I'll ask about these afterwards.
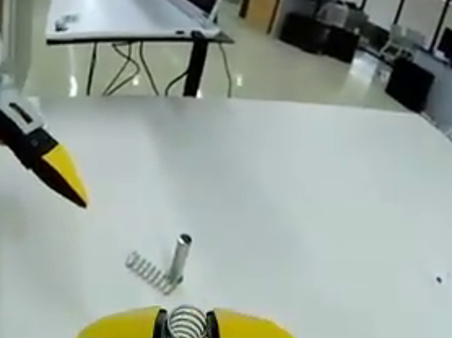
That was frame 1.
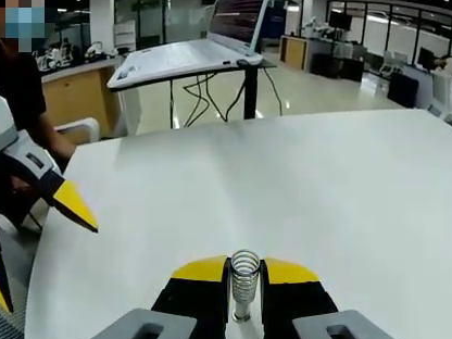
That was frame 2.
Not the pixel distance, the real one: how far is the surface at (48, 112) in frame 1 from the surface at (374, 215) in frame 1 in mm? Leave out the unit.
525
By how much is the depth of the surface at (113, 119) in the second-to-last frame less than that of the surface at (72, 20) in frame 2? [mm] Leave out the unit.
3752
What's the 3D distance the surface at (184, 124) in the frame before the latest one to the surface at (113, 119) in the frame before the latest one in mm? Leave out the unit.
116
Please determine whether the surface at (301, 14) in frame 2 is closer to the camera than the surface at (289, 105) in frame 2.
nope
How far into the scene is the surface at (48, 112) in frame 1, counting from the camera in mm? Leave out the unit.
479
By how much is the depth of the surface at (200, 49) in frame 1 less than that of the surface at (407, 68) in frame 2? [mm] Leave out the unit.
2250
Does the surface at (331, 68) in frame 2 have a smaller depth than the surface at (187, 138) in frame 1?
nope
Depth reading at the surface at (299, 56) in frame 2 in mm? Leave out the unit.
4451
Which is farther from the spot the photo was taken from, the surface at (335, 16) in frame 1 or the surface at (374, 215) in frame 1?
surface at (335, 16) in frame 1
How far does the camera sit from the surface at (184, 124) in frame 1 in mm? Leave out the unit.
554
